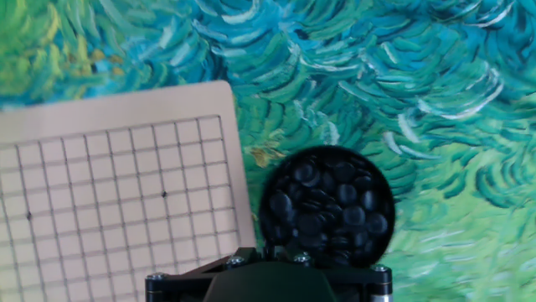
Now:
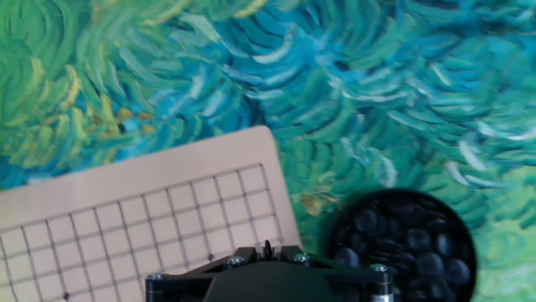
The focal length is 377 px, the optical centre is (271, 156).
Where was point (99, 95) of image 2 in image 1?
[76, 35]
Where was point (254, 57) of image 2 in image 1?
[222, 16]
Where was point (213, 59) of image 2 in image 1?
[184, 13]
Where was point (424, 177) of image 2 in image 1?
[363, 143]
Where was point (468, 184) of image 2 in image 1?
[401, 153]
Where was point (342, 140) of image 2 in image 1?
[295, 102]
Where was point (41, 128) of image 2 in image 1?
[19, 60]
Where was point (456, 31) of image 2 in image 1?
[407, 15]
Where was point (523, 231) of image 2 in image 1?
[446, 200]
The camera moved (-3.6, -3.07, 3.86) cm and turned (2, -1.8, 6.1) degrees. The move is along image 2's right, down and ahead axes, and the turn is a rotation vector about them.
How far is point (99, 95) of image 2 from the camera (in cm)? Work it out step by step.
In image 1: (76, 35)
Lens distortion: small
Corrected for the turn = (76, 35) rotated by (-2, 1.8, -6.1) degrees = (82, 71)
Parallax in y = 71 − 95 = -24 px
Pixels from centre = 71 − 156 = -85 px
Depth = (focal length × move down − pixels from centre × move ahead) / parallax = (377 × (-3.07) − (-85) × 3.86) / (-24) = (-1157.39 − (-328.1)) / (-24) = -829.29 / (-24) = 34.6 cm
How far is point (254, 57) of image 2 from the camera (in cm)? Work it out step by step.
In image 1: (222, 16)
Lens distortion: small
Corrected for the turn = (222, 16) rotated by (-2, 1.8, -6.1) degrees = (221, 37)
Parallax in x = 221 − 254 = -33 px
Pixels from centre = 221 − 271 = -50 px
Depth = (focal length × move right − pixels from centre × move ahead) / parallax = (377 × (-3.6) − (-50) × 3.86) / (-33) = (-1357.2 − (-193)) / (-33) = -1164.2 / (-33) = 35.3 cm
